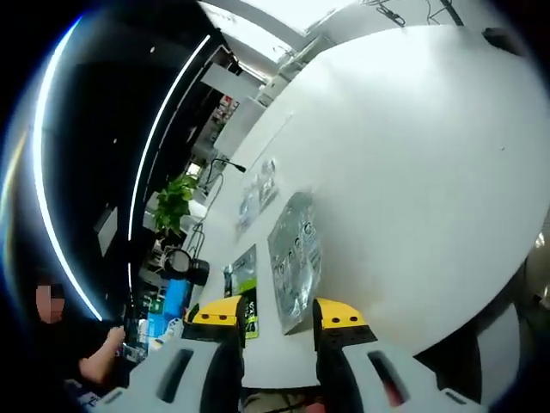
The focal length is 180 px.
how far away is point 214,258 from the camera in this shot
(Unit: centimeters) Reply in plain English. Seen from the camera, point 214,258 lies at a depth of 36cm.
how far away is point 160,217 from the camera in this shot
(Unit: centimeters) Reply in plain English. Seen from the camera, point 160,217 lies at a depth of 78cm.
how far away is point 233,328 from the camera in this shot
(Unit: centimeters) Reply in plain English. Seen from the camera, point 233,328 lies at a depth of 7cm.
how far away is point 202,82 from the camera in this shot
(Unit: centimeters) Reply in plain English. Seen from the camera, point 202,82 lies at a depth of 384cm.
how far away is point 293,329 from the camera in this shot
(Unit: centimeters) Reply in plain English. Seen from the camera, point 293,329 lies at a depth of 12cm.
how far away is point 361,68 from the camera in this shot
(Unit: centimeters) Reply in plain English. Seen from the camera, point 361,68 lies at a depth of 20cm.
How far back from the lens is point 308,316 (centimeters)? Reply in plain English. Measured from the camera, point 308,316 is 11cm away.
